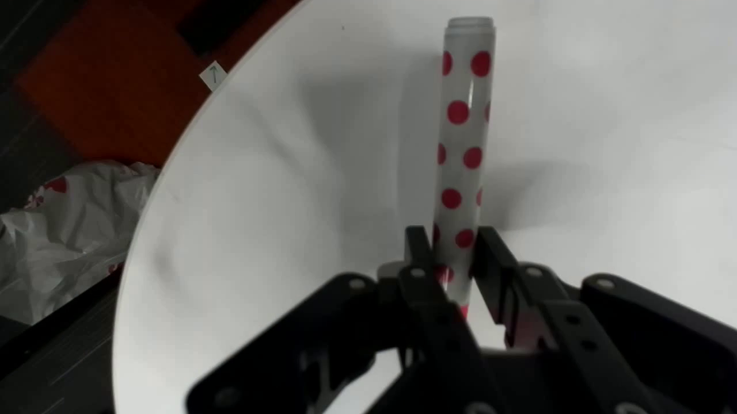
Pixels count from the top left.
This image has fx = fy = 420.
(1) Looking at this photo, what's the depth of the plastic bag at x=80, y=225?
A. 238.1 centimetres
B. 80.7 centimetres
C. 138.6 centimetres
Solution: B. 80.7 centimetres
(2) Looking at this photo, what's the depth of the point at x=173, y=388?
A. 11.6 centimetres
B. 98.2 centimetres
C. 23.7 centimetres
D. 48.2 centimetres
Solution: C. 23.7 centimetres
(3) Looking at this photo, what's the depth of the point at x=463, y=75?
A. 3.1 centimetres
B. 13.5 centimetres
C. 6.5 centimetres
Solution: B. 13.5 centimetres
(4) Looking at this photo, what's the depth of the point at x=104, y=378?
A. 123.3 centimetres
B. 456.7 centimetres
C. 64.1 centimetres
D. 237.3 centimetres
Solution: A. 123.3 centimetres
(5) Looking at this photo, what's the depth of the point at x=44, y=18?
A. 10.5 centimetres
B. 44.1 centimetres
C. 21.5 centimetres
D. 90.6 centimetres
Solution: D. 90.6 centimetres
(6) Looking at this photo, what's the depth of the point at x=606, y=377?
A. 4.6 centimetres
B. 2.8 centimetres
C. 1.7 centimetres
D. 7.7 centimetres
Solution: D. 7.7 centimetres
